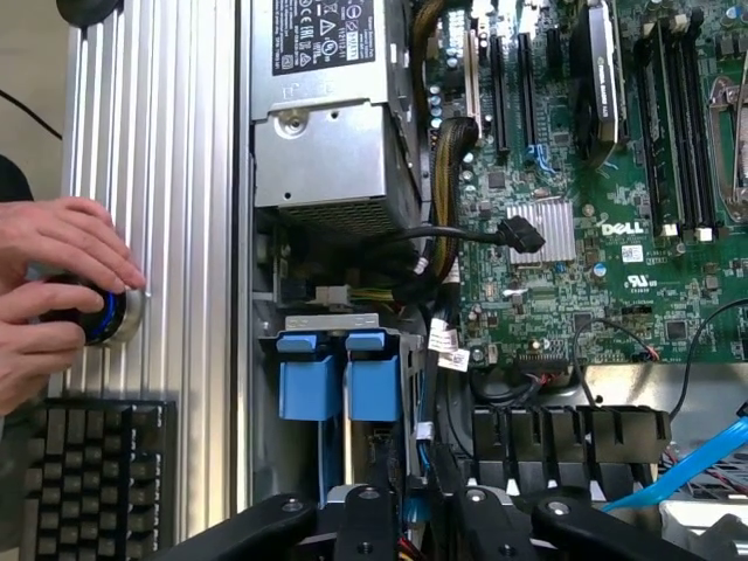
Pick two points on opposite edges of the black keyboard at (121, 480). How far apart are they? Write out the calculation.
Actual span ~ 12.3 cm
Opposite edges: (26, 479), (175, 482)
Span in the image = sqrt((175 - 26)**2 + (482 - 479)**2) = 149 px
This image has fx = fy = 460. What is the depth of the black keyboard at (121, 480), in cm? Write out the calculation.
Distance = focal length * actual span / span in the image = 460 * 12.3 / 149 = 38.0 cm
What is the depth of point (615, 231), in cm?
32.1
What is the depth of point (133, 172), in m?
0.435
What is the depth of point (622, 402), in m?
0.324
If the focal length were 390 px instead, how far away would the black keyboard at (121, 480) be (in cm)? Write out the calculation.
Distance = focal length * actual span / span in the image = 390 * 12.3 / 149 = 32.2 cm
